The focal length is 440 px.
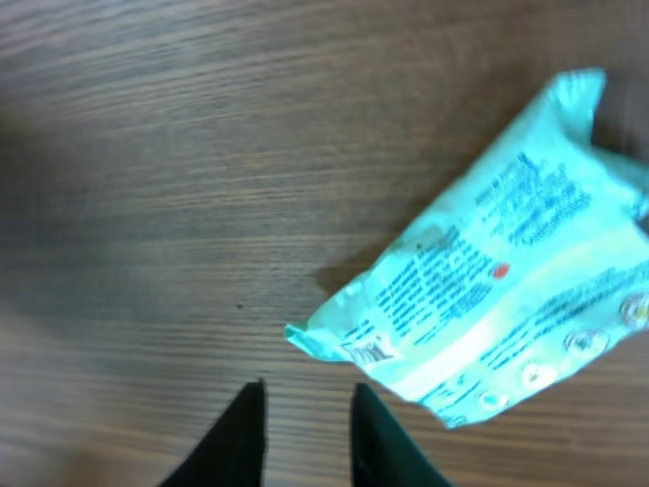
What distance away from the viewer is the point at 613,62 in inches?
4.56

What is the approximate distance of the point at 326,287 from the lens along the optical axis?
177mm

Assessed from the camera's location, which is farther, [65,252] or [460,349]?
[65,252]

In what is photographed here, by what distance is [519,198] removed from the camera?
11.8 centimetres

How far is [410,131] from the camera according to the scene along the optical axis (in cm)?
13.6

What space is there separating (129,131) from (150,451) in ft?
0.73

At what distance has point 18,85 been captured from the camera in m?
0.16

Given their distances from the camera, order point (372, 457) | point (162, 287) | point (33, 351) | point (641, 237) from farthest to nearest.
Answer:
point (33, 351) → point (162, 287) → point (641, 237) → point (372, 457)

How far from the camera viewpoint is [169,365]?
0.750 feet

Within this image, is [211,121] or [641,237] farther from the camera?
[211,121]

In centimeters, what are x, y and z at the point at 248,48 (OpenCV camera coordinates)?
(-2.3, -6.0, 13.3)

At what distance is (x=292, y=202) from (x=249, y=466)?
10.2cm

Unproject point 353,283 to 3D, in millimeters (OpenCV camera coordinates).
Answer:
(10, 14, 153)

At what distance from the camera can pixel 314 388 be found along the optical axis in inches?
8.38

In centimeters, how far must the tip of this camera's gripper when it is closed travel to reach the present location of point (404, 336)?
6.0

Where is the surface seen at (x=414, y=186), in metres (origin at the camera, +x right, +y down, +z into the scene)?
(0.030, -0.019, 0.146)

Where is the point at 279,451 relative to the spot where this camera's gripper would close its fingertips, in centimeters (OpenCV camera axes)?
(-2.2, 8.5, 15.6)

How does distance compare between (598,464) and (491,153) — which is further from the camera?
(598,464)

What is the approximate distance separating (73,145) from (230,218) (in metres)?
0.07

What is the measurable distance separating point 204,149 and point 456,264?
0.308 feet

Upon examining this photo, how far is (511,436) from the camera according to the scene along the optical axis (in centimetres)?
20.2

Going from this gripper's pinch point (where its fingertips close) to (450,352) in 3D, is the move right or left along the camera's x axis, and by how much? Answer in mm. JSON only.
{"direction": "right", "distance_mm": 45}

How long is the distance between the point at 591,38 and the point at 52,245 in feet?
0.72

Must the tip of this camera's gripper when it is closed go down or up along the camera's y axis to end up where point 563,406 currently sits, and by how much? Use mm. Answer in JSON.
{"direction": "down", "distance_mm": 33}

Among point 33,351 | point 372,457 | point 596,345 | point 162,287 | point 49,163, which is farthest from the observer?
point 33,351

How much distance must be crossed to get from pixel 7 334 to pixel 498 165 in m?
0.28

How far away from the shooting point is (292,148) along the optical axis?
0.484 feet
